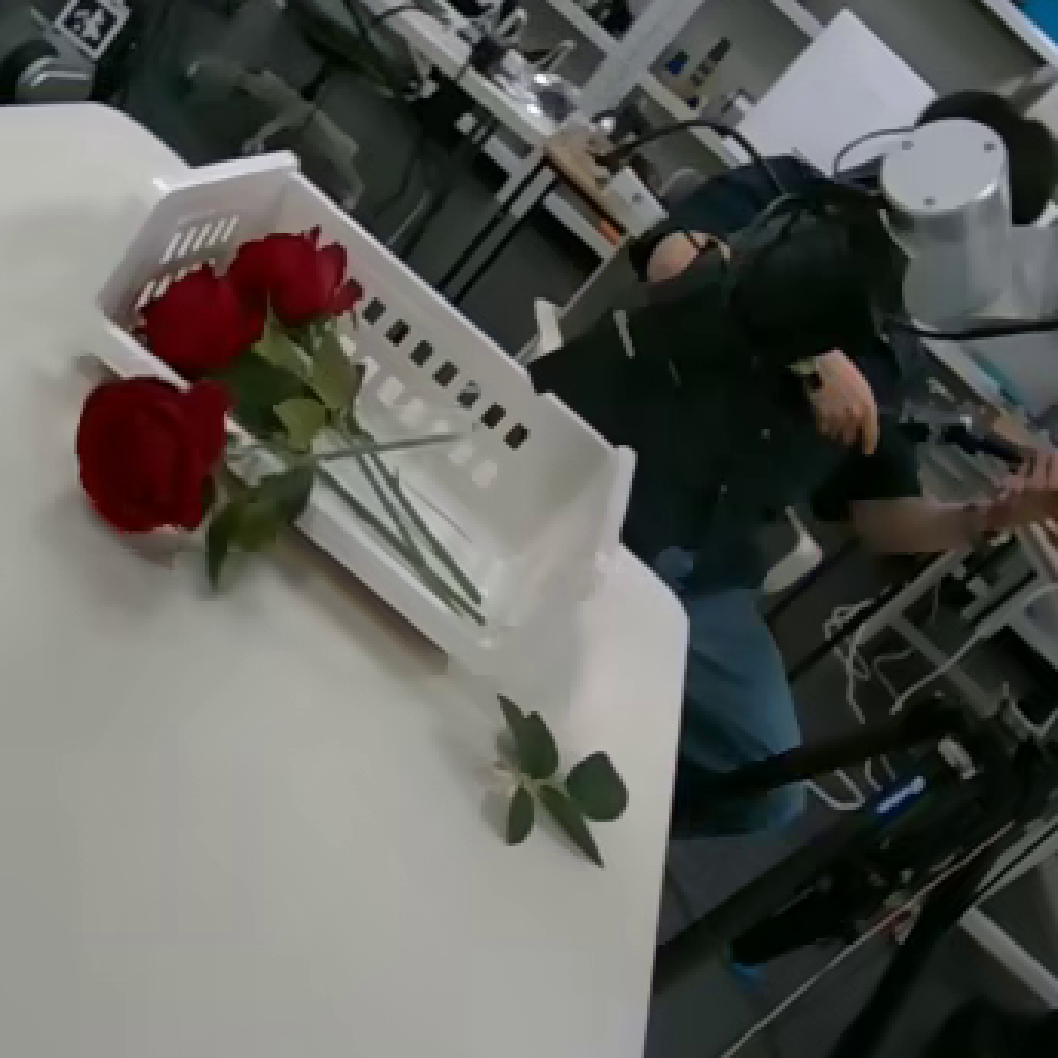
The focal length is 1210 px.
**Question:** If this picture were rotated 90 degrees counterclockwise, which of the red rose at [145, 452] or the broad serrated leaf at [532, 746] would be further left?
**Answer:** The red rose

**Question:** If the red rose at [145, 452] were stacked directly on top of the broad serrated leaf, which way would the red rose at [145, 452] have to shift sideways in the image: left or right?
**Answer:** Right

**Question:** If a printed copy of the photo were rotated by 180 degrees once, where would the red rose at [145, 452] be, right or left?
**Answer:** Right

